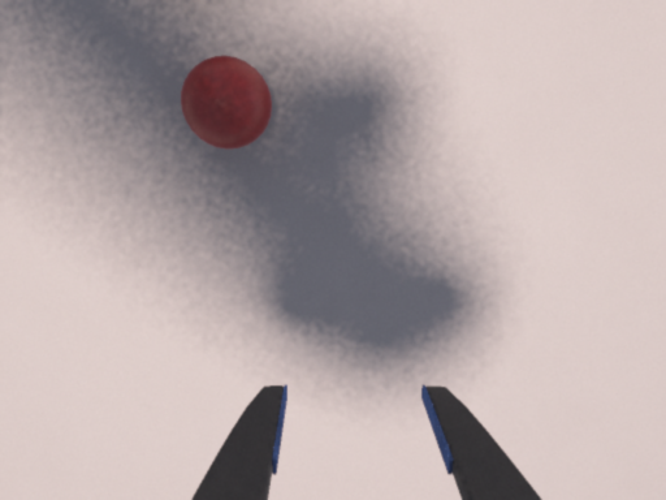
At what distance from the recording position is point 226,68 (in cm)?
18.4

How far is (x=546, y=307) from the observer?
0.253 metres

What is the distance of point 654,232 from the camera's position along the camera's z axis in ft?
0.793

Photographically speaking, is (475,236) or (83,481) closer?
(475,236)

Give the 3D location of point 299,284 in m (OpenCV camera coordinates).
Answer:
(-0.018, 0.019, 0.247)

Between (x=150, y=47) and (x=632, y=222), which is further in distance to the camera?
(x=632, y=222)

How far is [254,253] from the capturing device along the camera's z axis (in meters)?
0.242

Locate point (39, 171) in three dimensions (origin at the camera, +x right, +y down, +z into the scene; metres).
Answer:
(-0.150, -0.040, 0.228)

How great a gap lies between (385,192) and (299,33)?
0.087 meters

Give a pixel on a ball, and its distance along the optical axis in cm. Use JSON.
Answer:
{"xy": [225, 102], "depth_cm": 18.3}

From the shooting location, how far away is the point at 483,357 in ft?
0.855

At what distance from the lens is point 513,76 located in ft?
0.718

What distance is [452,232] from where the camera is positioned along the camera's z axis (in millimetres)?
240

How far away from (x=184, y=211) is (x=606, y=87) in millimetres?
222

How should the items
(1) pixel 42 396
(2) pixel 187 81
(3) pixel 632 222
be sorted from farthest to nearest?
(1) pixel 42 396
(3) pixel 632 222
(2) pixel 187 81

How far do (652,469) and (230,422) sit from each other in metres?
0.267

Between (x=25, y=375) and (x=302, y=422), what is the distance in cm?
16.3

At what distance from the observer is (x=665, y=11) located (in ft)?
0.696
